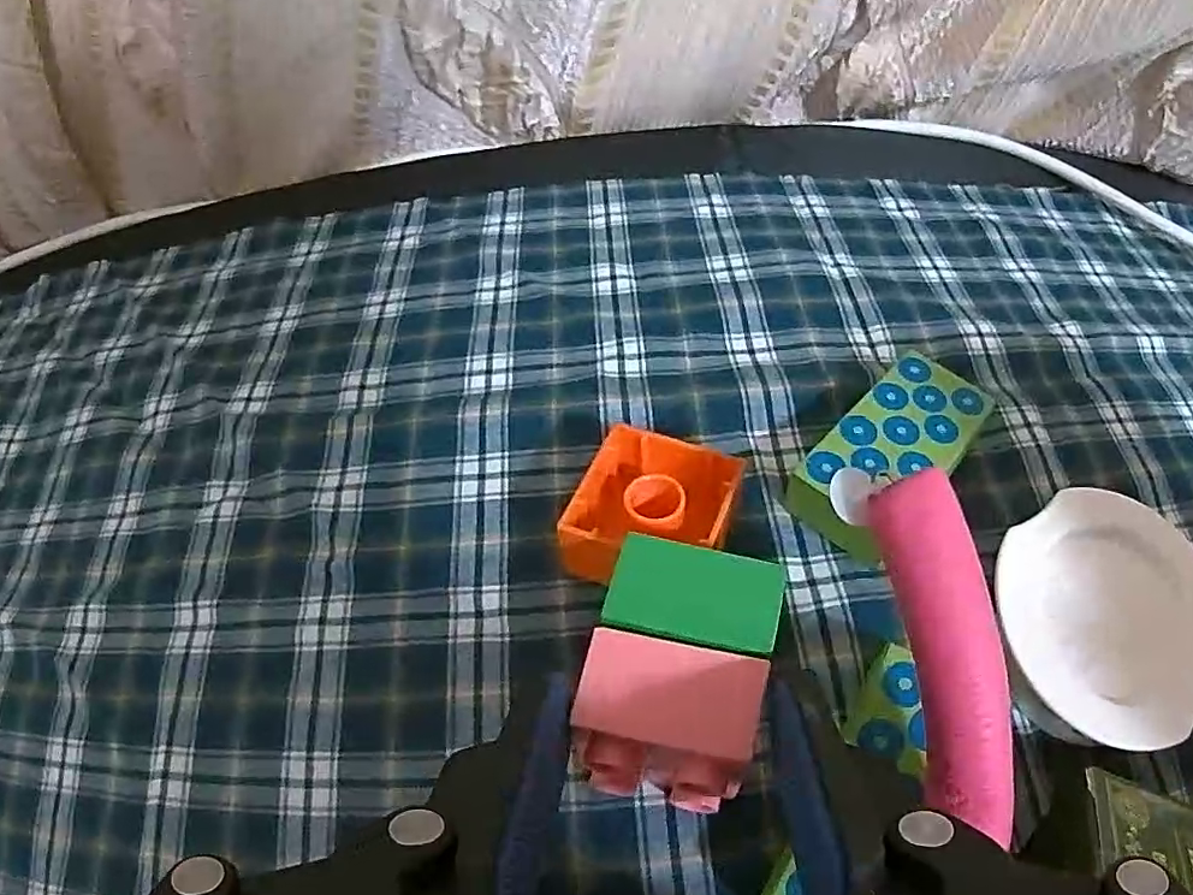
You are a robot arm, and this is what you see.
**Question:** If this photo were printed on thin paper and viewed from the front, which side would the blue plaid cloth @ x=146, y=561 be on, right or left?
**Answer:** Left.

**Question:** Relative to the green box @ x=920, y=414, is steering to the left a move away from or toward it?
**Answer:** Away from.

